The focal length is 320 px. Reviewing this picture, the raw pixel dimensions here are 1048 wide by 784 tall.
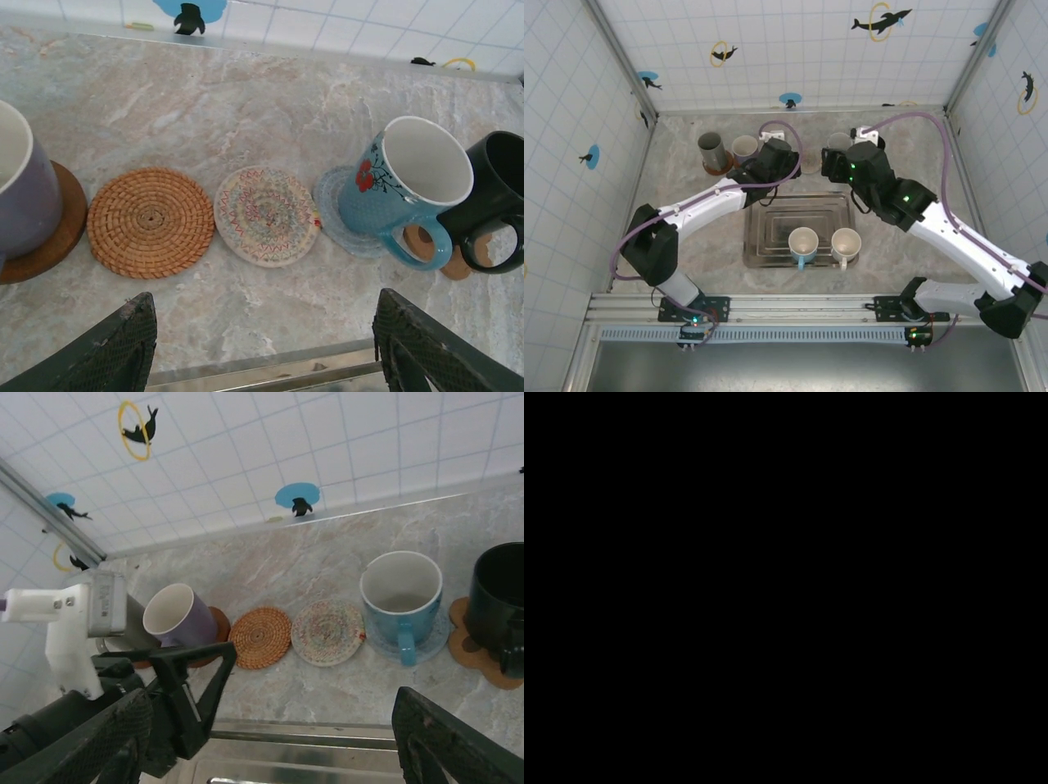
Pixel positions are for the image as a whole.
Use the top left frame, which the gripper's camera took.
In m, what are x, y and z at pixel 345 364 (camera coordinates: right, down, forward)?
(0.069, 0.136, 0.261)

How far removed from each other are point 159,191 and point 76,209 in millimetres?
69

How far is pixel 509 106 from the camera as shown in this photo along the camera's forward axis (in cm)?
51.9

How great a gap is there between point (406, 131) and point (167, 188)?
0.218m

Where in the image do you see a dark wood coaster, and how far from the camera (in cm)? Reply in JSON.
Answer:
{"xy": [61, 233], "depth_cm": 25.1}

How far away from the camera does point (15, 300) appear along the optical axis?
23.3 cm

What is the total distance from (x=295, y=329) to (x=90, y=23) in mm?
442

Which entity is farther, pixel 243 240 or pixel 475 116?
pixel 475 116

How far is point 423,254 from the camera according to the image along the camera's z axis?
331 mm

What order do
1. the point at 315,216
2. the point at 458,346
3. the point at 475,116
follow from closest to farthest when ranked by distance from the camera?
the point at 458,346 → the point at 315,216 → the point at 475,116

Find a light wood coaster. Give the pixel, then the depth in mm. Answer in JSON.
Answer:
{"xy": [422, 240], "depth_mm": 339}

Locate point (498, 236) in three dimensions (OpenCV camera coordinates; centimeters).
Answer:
(28.2, 4.5, 37.7)

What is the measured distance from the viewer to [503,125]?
19.27 inches

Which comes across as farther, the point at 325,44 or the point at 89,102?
the point at 325,44

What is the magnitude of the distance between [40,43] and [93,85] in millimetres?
84

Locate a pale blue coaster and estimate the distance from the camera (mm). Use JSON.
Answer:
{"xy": [327, 205], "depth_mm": 332}

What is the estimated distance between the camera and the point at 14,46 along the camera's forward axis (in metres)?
0.340

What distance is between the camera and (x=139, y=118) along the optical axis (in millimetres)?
334

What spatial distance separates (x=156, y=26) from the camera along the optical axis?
429 millimetres

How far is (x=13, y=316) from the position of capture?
22.8 cm
